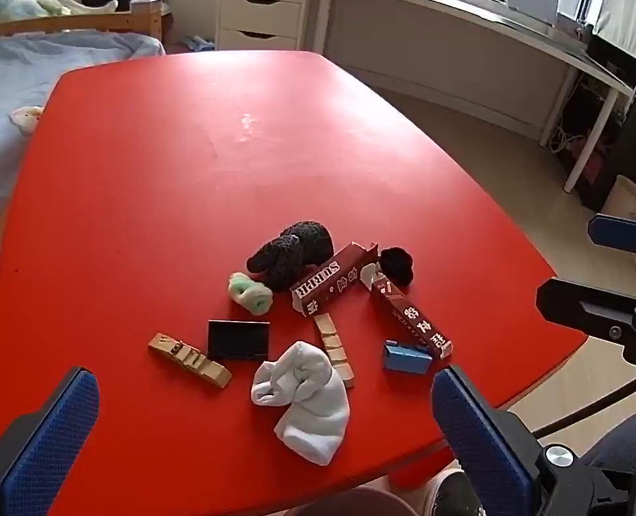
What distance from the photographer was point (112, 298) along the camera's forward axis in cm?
26.4

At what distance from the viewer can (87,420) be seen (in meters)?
0.09

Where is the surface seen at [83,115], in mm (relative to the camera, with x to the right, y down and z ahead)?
(-313, -198, 451)

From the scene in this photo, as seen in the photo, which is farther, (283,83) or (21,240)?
(283,83)

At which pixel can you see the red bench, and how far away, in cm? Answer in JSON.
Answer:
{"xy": [197, 160], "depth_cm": 40.7}

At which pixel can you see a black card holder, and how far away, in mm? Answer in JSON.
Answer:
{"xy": [239, 338], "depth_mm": 250}

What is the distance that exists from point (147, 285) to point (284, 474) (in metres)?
0.17

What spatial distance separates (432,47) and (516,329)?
190.9 cm

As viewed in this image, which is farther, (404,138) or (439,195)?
(404,138)

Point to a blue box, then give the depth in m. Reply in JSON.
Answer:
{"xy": [406, 358], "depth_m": 0.261}

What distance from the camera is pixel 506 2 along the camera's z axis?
1544 millimetres

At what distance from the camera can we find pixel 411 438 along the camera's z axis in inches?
9.14

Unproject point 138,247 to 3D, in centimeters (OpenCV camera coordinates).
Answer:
(-14.6, -0.9, 30.4)

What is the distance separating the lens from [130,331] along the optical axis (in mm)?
248

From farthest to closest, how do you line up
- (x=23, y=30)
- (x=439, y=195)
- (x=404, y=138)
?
(x=23, y=30), (x=404, y=138), (x=439, y=195)

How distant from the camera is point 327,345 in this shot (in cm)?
26.6

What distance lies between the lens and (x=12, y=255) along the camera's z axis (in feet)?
0.88

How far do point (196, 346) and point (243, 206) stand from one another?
6.10 inches

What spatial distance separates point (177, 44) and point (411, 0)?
133.3cm

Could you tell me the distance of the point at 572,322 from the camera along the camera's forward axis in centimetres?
13.3

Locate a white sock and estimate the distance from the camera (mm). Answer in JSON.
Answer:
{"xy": [307, 403], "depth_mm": 213}
